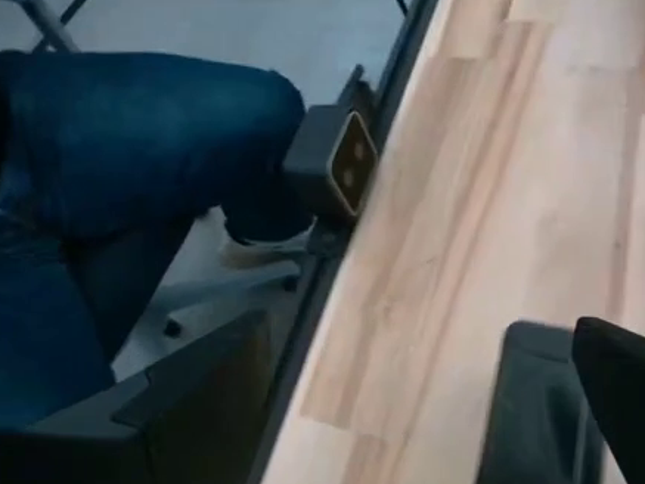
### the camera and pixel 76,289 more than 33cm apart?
Yes

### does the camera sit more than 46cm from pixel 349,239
No

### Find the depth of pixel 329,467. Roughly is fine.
21cm

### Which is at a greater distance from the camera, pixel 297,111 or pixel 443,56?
Pixel 297,111

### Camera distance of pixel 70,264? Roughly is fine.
64cm

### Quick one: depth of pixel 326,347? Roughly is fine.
24cm

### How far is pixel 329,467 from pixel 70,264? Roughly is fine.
53cm

